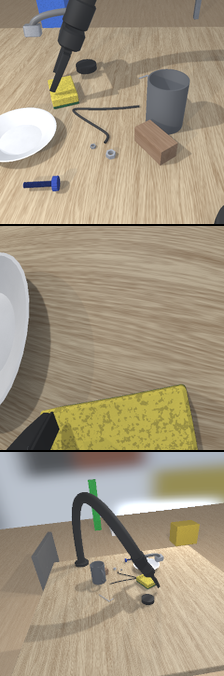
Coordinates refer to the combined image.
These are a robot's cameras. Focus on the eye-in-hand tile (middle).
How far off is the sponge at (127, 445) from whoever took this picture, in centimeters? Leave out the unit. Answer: 10.7
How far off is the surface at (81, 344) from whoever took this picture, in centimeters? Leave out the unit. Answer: 15.6
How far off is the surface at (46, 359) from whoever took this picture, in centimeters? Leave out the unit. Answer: 16.5
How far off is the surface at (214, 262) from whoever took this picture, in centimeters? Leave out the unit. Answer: 13.5
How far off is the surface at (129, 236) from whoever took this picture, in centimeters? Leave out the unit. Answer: 16.0
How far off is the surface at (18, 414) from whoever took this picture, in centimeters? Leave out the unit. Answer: 16.8
